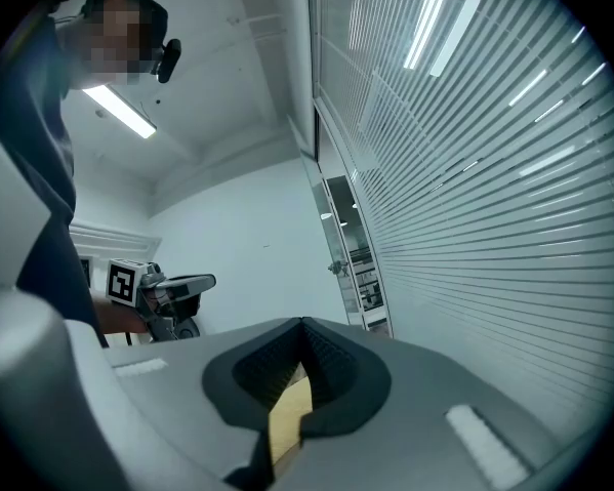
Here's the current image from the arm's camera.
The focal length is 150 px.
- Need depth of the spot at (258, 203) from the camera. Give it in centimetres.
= 205.2
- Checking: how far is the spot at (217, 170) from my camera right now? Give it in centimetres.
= 218.2
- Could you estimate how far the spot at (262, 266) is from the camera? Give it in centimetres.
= 197.7
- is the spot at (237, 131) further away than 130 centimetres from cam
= yep
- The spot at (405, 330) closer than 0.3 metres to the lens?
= nope
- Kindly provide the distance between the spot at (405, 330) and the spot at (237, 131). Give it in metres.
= 3.347
